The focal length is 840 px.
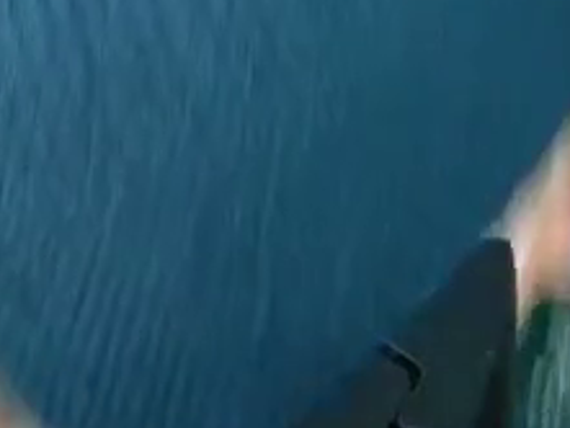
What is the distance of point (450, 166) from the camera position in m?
0.17

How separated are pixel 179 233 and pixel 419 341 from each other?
89mm

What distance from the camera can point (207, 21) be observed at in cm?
17.3

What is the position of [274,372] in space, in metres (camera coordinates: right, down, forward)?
(-0.001, 0.027, 0.153)

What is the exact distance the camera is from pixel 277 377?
15.2cm

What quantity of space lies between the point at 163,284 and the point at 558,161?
0.262 feet

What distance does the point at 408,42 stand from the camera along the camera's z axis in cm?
17.4

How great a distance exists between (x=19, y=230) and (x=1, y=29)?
4.0 centimetres

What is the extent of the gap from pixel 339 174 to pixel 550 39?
0.06 m

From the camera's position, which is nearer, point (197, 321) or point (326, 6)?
point (197, 321)

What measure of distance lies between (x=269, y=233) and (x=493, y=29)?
6.6 centimetres

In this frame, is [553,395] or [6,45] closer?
[553,395]

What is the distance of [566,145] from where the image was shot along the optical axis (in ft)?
0.55

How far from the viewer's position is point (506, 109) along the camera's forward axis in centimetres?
17.0

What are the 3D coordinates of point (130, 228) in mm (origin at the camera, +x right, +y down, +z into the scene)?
(-26, 2, 160)

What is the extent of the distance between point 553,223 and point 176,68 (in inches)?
3.13

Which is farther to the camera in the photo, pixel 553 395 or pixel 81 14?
pixel 81 14

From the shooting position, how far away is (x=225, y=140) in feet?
0.54

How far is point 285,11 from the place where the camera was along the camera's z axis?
174mm

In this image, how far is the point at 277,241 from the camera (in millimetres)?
160

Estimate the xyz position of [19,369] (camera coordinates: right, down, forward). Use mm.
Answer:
(-41, 25, 152)
